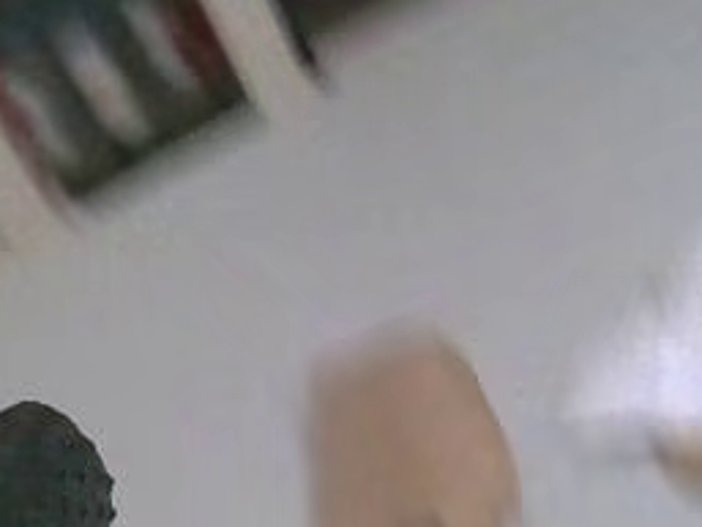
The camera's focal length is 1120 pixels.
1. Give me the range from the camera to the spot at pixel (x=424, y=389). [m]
0.388
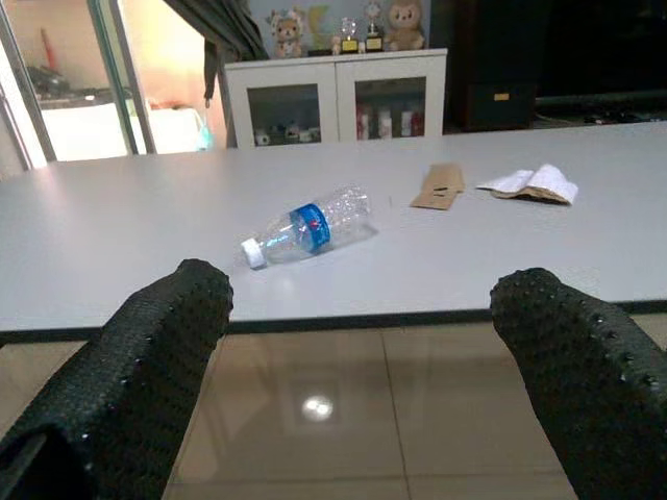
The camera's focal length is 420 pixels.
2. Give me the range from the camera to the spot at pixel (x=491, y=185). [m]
0.614
